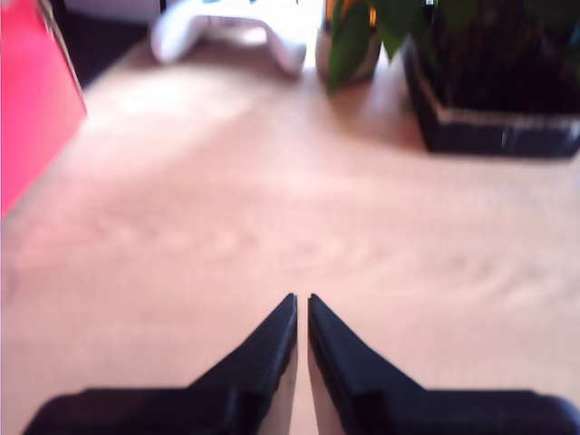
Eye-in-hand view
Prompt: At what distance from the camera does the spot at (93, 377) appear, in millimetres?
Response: 204

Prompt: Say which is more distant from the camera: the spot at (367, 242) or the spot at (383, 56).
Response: spot at (383, 56)

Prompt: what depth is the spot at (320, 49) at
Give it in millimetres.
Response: 406

